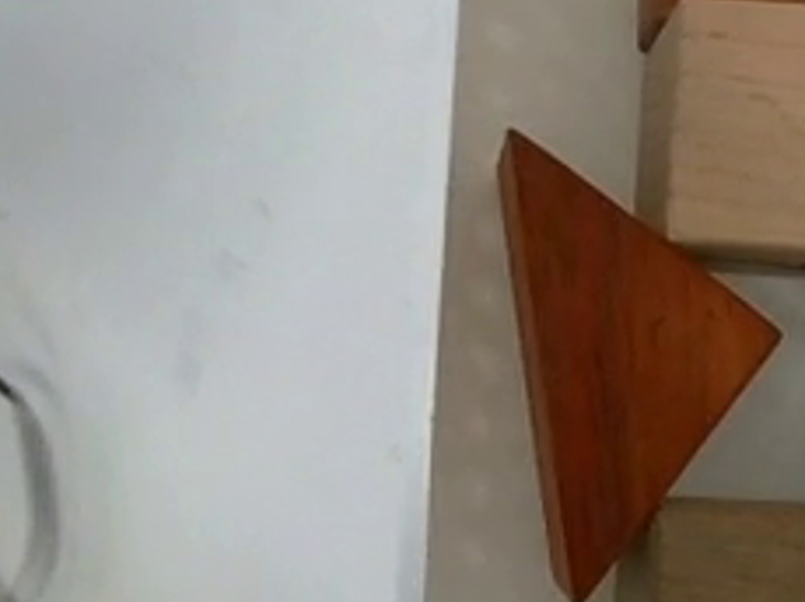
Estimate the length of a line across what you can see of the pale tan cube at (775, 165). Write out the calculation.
Actual size ≈ 3.4 cm
Opposite edges: (768, 268), (787, 6)
Size in pixels = √((787 − 768)² + (268 − 6)²) = 263 px
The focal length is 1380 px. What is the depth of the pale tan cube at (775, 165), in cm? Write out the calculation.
Depth = focal length × actual size ÷ size in pixels = 1380 × 3.4 ÷ 263 = 17.8 cm
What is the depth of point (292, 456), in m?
0.368
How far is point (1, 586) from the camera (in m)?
0.473
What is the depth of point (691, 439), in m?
0.183
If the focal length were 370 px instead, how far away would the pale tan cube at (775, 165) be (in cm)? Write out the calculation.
Depth = focal length × actual size ÷ size in pixels = 370 × 3.4 ÷ 263 = 4.8 cm
